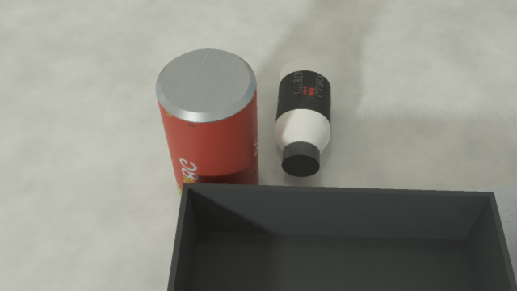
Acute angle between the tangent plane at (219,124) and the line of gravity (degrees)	1
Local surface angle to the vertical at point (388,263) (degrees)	90
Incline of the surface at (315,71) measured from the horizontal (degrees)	21
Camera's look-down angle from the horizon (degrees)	52
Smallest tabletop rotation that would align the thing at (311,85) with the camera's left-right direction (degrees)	85
